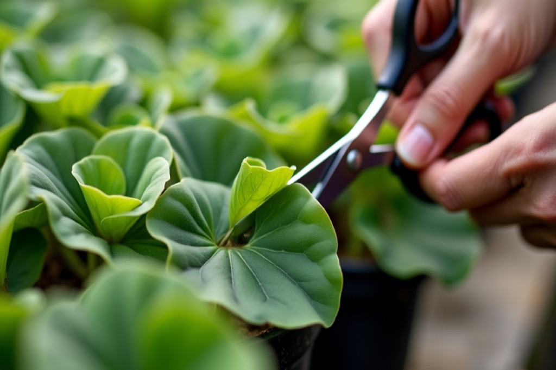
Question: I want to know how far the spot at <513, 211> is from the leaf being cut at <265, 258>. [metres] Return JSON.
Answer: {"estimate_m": 0.149}

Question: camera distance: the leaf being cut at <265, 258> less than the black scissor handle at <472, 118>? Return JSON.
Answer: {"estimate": true}

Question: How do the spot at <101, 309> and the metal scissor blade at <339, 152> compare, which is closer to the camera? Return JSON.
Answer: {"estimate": "spot at <101, 309>"}

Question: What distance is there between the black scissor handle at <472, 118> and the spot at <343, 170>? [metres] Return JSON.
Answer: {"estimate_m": 0.098}

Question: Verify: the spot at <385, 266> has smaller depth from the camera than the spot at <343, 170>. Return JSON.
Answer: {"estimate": false}

